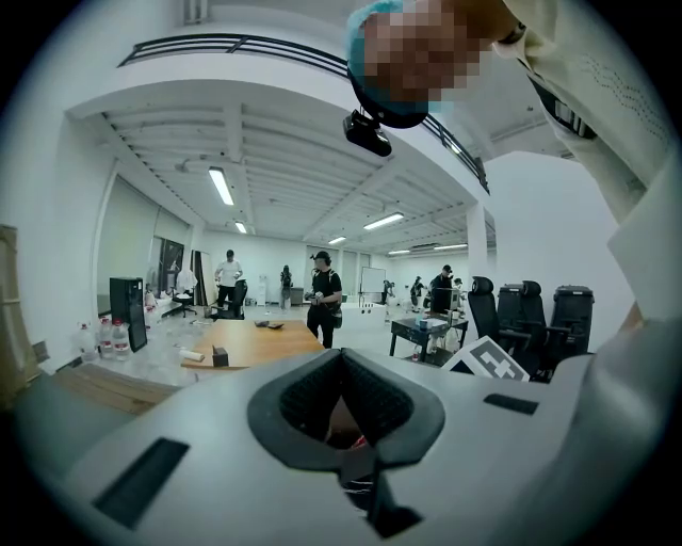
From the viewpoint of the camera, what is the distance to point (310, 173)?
2363mm

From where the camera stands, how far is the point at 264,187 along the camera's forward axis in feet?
9.083

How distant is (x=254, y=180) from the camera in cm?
250.5

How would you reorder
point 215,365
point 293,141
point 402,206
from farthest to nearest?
1. point 402,206
2. point 293,141
3. point 215,365

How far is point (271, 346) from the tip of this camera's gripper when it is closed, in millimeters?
1339

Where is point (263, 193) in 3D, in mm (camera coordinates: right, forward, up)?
(-1635, 3030, 1662)

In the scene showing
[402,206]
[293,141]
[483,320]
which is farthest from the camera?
[402,206]

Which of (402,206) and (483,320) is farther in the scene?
(402,206)

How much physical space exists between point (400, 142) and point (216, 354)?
233.8cm

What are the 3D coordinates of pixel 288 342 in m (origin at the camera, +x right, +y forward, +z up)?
(-0.459, 1.302, -0.621)

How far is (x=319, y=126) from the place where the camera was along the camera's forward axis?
1416 mm

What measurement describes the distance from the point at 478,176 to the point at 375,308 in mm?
4237

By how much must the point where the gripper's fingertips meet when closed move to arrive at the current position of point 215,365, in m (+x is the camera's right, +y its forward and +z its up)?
(-0.775, 0.648, -0.521)

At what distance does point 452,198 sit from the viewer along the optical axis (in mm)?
2610

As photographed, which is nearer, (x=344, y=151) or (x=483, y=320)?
(x=483, y=320)

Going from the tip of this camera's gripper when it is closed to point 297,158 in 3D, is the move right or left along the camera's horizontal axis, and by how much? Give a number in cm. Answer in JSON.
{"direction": "left", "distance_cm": 62.2}

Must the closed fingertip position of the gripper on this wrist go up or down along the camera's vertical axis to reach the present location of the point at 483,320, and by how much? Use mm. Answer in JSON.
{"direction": "down", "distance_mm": 382}

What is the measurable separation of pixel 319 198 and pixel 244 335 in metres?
2.979

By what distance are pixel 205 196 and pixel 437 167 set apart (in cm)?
454.5

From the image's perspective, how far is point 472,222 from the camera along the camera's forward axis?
2.274 metres

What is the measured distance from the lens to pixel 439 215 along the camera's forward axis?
3.272 meters

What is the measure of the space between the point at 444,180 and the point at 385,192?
3.899 feet

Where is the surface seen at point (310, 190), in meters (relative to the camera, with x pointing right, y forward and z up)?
(-0.591, 2.917, 1.591)

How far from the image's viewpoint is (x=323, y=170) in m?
2.262

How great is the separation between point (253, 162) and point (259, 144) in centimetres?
45.6

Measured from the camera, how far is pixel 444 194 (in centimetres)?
252.4
